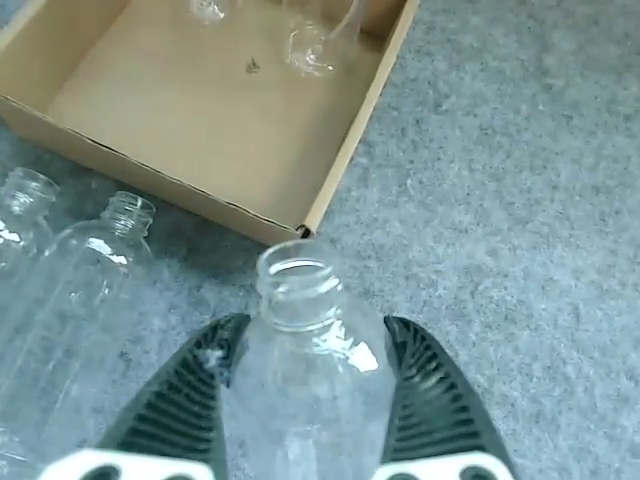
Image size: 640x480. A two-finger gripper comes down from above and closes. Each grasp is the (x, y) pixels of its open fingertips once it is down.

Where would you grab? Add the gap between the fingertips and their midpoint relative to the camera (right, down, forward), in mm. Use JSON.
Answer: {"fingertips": [[66, 239], [183, 257]], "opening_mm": 50, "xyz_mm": [-91, 4, 201]}

